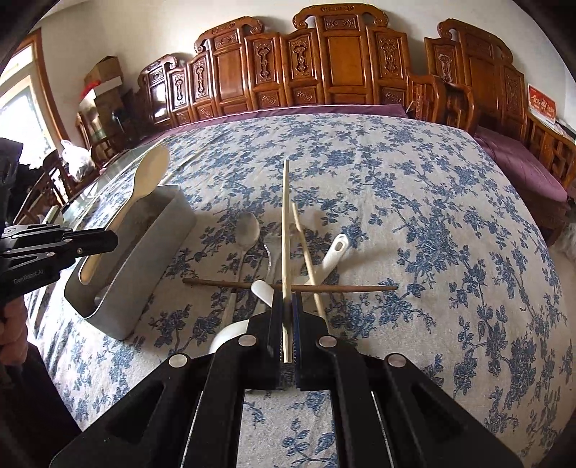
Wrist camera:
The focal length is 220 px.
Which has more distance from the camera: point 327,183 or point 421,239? Point 327,183
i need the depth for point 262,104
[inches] Roughly 45.0 inches
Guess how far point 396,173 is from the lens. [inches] Roughly 11.6 inches
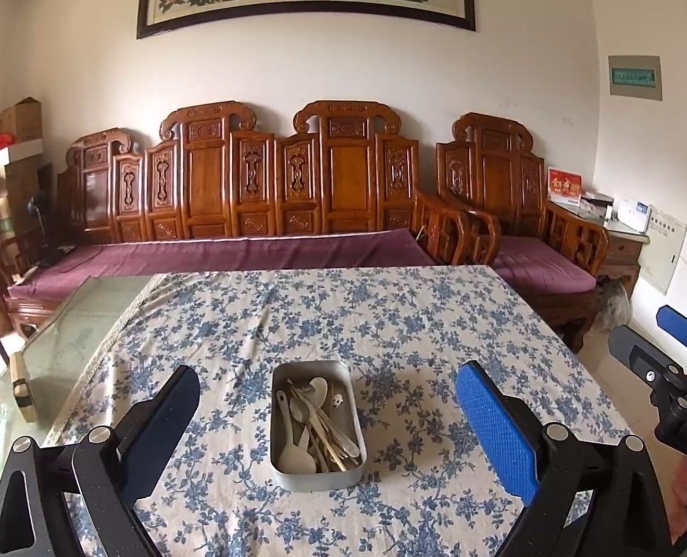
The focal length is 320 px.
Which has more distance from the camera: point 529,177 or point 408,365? Point 529,177
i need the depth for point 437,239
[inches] Roughly 49.3 inches
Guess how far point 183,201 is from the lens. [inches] Roughly 56.4 inches
